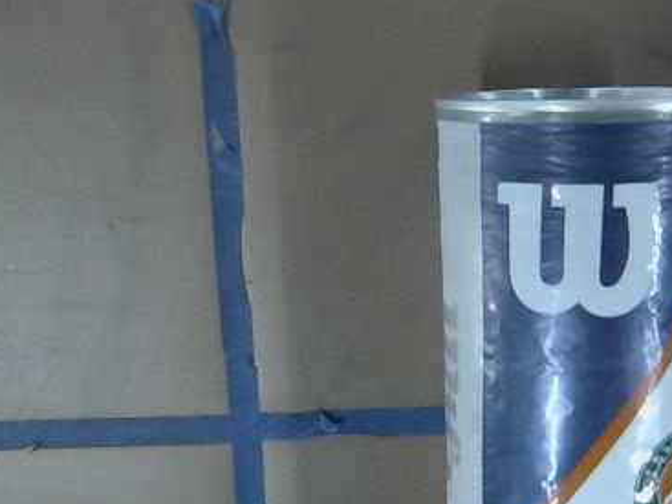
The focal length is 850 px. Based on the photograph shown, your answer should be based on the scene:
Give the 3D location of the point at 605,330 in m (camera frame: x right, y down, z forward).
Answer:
(0.061, 0.018, 0.190)

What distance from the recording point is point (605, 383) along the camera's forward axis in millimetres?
192

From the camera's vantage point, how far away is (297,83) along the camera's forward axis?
0.25 meters

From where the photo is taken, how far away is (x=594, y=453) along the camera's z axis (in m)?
0.20

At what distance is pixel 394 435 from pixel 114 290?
3.96 inches

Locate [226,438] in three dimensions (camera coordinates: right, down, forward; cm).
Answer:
(-3.6, 6.1, 27.9)

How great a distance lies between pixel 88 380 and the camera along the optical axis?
0.907 feet

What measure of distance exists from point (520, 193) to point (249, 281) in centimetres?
10.5

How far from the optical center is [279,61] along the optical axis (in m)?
0.25

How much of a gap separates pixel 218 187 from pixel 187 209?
1.2 centimetres

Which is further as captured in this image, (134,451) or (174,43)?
(134,451)

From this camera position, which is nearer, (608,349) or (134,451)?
(608,349)

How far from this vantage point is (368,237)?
0.862ft

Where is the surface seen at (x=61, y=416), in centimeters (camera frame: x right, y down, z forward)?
(-8.9, 5.3, 28.0)

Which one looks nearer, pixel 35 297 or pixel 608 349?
pixel 608 349

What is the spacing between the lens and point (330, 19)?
0.25m

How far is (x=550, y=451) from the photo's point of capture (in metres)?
0.20

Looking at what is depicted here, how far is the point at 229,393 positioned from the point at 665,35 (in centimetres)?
17.2

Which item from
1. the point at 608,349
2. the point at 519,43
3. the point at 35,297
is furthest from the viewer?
the point at 35,297

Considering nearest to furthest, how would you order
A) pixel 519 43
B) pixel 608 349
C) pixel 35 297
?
pixel 608 349
pixel 519 43
pixel 35 297

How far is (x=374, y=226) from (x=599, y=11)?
0.299 feet

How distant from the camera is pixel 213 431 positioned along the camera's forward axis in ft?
0.91

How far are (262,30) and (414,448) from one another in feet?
0.46
